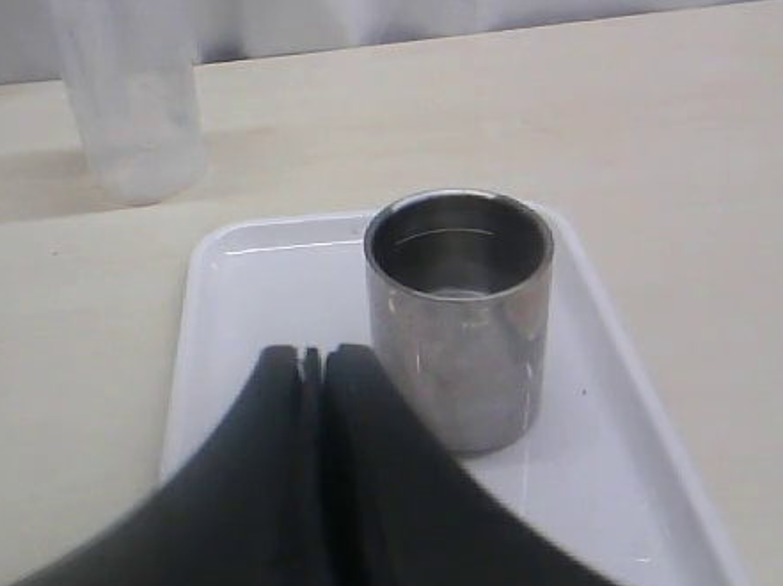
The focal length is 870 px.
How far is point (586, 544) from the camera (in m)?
0.300
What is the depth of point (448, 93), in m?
0.602
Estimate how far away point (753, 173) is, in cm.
48.8
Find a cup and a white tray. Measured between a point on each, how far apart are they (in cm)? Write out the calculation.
Cup: at (457, 318), depth: about 30.4 cm
White tray: at (245, 311), depth: about 41.9 cm
Offset in the image plane: about 8.5 cm
Depth offset = 41.9 - 30.4 = 11.5 cm
Distance = sqrt(offset in the image plane^2 + depth offset^2) = sqrt(8.5^2 + 11.5^2) = 14.3 cm
